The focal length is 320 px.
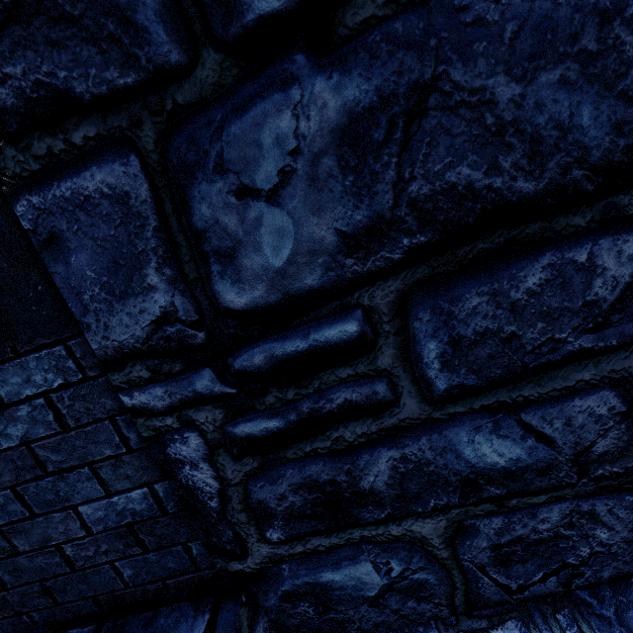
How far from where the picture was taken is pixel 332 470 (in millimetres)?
1104

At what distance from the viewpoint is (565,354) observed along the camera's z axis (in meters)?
0.98

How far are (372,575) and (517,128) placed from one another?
5.19 ft

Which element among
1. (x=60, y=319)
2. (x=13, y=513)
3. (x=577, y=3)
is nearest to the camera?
(x=577, y=3)

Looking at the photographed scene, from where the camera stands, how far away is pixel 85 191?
864mm

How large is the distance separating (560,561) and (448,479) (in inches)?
23.6

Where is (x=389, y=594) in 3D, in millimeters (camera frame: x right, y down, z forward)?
(291, 1113, 1266)

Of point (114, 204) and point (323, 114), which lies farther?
point (114, 204)

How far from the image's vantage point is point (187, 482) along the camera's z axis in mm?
1138

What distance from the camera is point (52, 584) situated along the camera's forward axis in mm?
1322

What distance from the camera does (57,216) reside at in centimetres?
88

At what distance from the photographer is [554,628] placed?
1188 mm

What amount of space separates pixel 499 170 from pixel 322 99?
1.63 ft

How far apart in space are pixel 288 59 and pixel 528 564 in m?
1.86

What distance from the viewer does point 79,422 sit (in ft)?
3.64

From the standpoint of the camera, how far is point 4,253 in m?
0.95

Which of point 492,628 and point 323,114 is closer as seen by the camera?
point 323,114

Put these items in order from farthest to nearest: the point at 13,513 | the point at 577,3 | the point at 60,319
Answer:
the point at 13,513, the point at 60,319, the point at 577,3

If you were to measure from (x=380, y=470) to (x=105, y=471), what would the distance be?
3.28ft

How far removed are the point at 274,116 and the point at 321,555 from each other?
1.49m

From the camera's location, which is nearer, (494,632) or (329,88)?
(329,88)

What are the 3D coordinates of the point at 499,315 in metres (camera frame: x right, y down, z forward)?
(0.55, 0.00, 0.95)

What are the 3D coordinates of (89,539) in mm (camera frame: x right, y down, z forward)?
(-899, 884, 1254)
